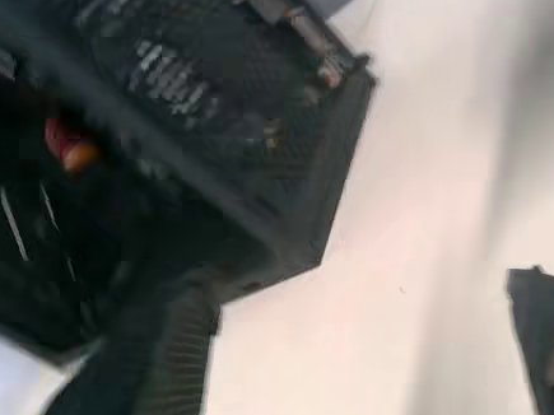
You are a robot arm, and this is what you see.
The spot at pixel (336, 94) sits 342 mm from the camera.
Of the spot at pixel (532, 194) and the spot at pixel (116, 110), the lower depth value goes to the spot at pixel (532, 194).
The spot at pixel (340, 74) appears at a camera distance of 354 mm.
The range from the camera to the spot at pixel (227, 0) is 305 mm.
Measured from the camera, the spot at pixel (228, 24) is 299 mm away.
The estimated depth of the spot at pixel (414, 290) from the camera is 200 mm.
